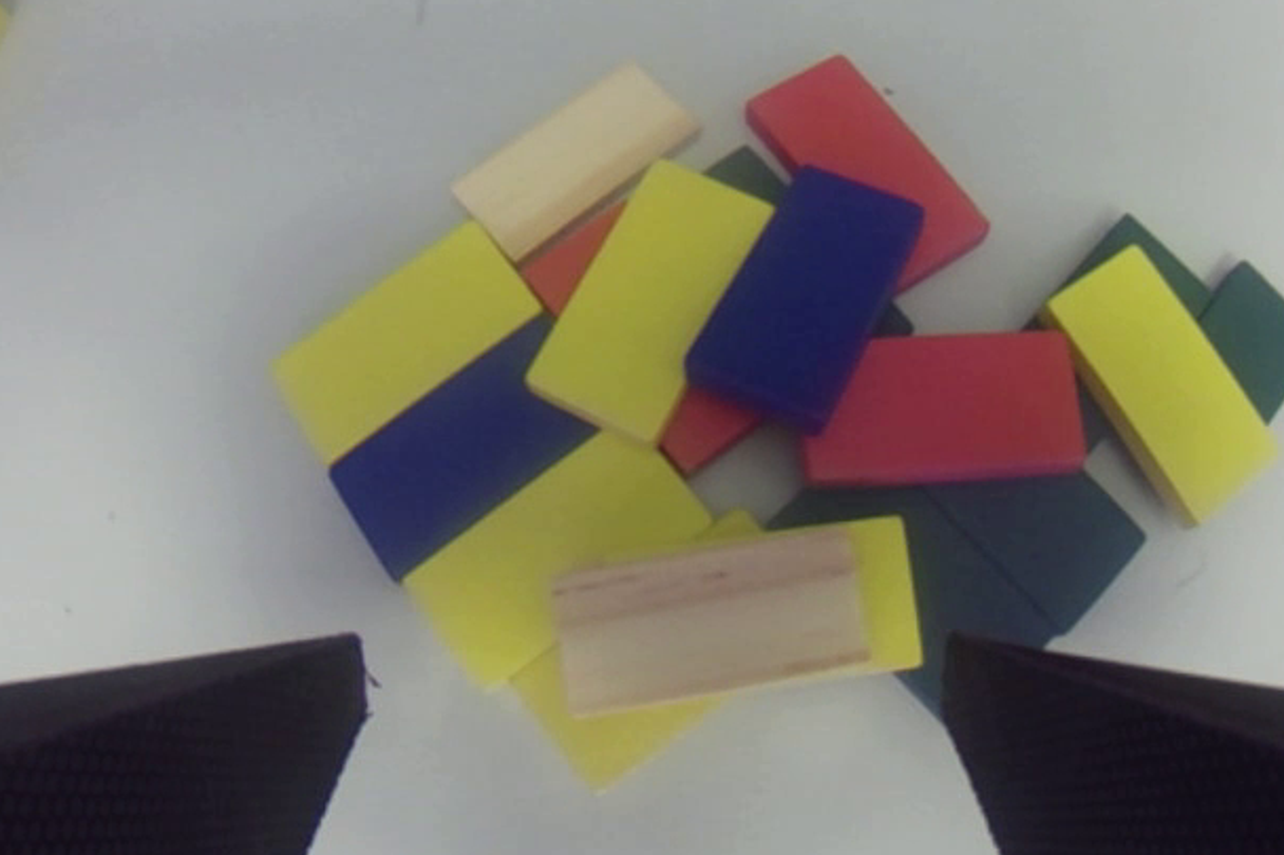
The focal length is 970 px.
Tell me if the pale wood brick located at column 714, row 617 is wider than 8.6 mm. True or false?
True
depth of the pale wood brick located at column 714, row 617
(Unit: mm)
Roughly 124 mm.
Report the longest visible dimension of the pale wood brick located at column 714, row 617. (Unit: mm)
It's about 40 mm long.
